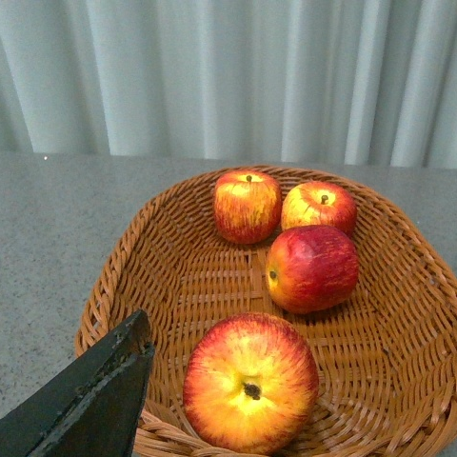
Would the wicker basket at x=398, y=392 remain out ahead of the end effector after it moves 130 millimeters forward?
a. Yes
b. No
-> b
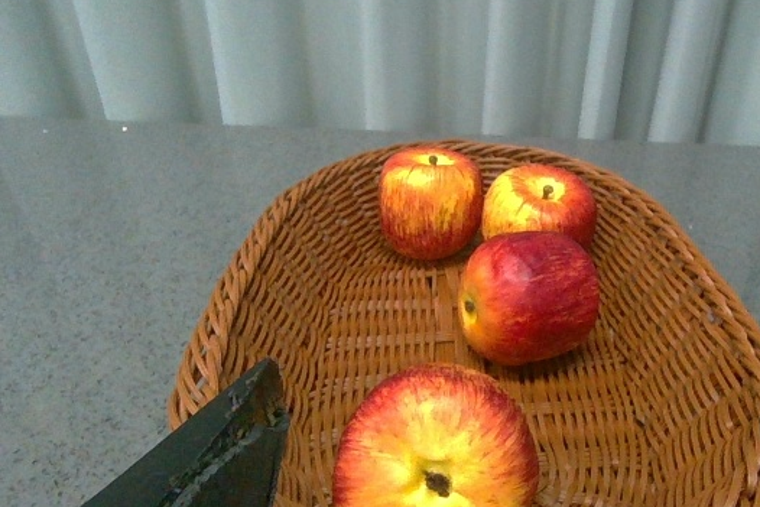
Would the wicker basket at x=659, y=484 remain out ahead of the end effector after it moves 40 millimeters forward?
a. No
b. Yes
-> b
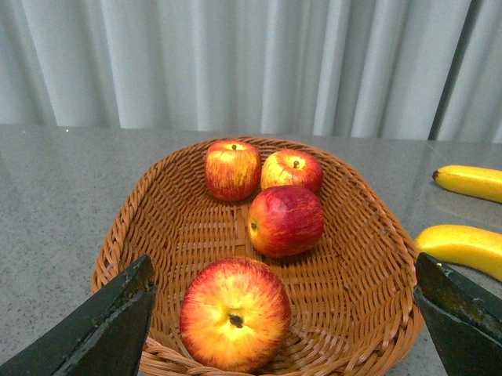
Would the wicker basket at x=358, y=321 remain out ahead of the end effector after it moves 53 millimeters forward?
a. Yes
b. No
-> a
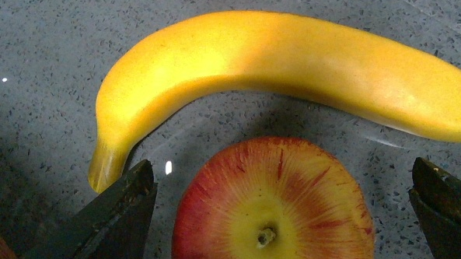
Would the banana at x=365, y=74 remain out ahead of the end effector after it moves 20 millimeters forward?
a. No
b. Yes
-> b
